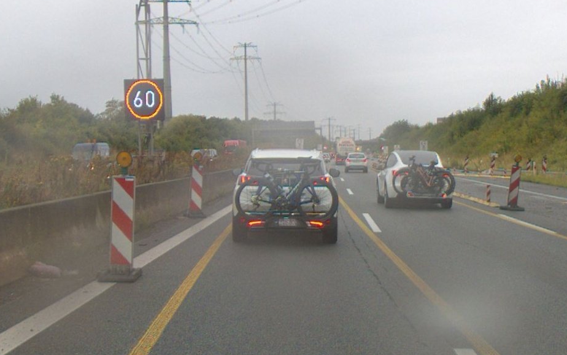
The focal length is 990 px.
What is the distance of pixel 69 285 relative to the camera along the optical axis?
11.6 metres

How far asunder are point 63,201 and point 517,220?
12049mm

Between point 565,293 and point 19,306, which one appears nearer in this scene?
point 19,306

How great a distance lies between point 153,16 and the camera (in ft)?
91.5

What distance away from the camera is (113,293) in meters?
10.7

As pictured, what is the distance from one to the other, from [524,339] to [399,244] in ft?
28.3

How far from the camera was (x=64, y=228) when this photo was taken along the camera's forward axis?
552 inches

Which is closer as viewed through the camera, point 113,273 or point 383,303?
point 383,303

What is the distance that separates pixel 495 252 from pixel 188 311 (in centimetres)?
744

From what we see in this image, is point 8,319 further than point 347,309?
No

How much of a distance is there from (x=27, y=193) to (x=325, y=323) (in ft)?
21.9

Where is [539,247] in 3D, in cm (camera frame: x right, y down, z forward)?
(428, 111, 1655)

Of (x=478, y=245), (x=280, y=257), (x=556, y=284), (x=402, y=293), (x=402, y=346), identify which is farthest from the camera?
(x=478, y=245)

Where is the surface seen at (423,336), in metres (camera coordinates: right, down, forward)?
(1.17, 1.26, 8.30)

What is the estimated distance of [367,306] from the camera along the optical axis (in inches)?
392

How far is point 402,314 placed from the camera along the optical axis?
967 centimetres

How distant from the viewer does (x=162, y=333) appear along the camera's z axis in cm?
850

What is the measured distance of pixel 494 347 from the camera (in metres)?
7.96

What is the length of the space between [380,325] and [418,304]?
132 centimetres

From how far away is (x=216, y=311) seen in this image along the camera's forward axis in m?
9.62

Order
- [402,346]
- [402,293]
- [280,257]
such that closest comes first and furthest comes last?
[402,346], [402,293], [280,257]

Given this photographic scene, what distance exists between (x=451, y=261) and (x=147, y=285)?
16.1 ft

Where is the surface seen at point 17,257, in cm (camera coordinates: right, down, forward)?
(-313, 89, 1174)
